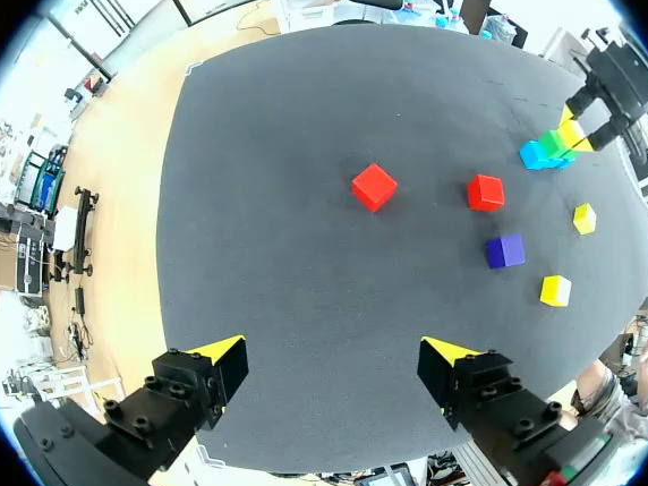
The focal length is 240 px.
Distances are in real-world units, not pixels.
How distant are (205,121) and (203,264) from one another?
20.9 centimetres

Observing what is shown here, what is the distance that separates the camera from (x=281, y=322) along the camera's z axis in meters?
0.223

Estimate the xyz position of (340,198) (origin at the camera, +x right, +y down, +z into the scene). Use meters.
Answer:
(0.017, -0.045, 0.241)

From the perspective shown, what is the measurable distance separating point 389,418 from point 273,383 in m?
0.127

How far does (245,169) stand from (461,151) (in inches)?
10.18

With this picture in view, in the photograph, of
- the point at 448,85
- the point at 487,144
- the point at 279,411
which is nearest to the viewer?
the point at 279,411

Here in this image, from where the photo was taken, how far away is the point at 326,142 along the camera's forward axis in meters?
0.255

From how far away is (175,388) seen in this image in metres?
0.058

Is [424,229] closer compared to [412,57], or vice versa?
[424,229]

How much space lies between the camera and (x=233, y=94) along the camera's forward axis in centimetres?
29.0

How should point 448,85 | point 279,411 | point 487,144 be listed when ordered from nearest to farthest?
point 279,411 < point 487,144 < point 448,85

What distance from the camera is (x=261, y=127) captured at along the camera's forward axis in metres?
0.270

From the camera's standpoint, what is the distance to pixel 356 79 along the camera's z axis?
0.893 feet

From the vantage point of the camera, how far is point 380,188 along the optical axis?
20.9cm

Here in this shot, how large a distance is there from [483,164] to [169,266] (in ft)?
1.323

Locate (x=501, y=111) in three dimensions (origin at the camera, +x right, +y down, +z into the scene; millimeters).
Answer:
(264, -204, 245)

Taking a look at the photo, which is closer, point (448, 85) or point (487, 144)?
point (487, 144)

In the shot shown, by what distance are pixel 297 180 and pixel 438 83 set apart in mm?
257

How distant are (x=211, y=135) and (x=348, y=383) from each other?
0.345 m

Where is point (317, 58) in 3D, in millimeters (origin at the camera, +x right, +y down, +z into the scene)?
(-12, -288, 289)

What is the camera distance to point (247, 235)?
0.800ft

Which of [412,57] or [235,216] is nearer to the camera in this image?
[235,216]

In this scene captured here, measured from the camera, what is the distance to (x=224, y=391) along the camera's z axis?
0.255 feet
